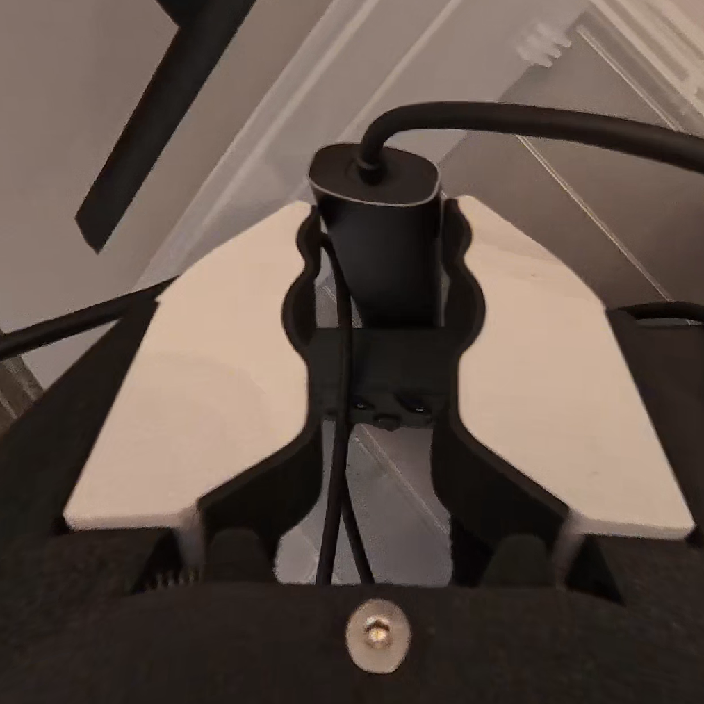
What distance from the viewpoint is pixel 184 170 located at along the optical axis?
254 mm

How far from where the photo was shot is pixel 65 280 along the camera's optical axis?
33.8cm

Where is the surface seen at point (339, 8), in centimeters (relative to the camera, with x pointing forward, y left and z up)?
(18.2, 0.5, 12.5)

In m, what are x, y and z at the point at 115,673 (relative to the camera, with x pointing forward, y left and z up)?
(0.054, 0.019, -0.025)

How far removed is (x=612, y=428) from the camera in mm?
75

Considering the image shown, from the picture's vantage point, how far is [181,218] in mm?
267

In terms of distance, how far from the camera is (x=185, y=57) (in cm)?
22.6

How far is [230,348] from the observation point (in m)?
0.087

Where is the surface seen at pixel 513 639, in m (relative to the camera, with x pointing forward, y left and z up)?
(0.054, -0.014, -0.024)

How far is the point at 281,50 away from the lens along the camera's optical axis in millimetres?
202

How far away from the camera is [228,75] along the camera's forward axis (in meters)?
0.219

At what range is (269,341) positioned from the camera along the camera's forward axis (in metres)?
0.088
